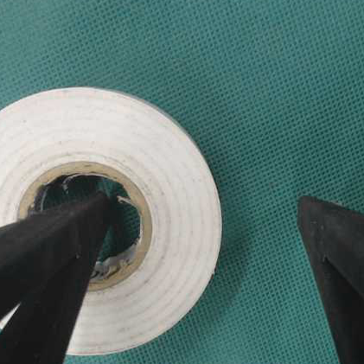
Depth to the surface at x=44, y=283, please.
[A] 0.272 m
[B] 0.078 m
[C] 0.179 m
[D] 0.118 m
D
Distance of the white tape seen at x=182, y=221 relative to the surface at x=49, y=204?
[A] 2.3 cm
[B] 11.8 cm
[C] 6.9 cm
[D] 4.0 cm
D
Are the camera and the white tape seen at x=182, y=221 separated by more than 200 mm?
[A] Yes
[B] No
B
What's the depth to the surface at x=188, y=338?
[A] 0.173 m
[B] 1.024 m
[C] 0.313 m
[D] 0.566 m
A
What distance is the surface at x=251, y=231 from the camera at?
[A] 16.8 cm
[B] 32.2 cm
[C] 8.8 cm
A
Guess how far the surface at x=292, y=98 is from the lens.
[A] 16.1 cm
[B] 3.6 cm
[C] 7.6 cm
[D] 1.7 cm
A
